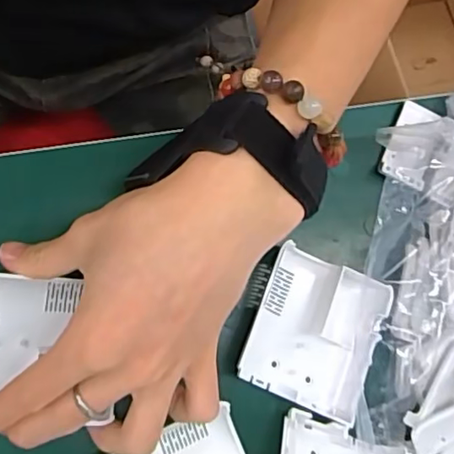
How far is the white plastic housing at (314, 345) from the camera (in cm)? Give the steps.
Edge pixels: (345, 266), (294, 405)
True span ≈ 8.3 cm
Apparent span = √((345 − 294)² + (405 − 266)²) = 148 px
Focal length ≈ 570 px
Distance from the camera = focal length × true span / apparent span = 570 × 8.3 / 148 = 32.0 cm
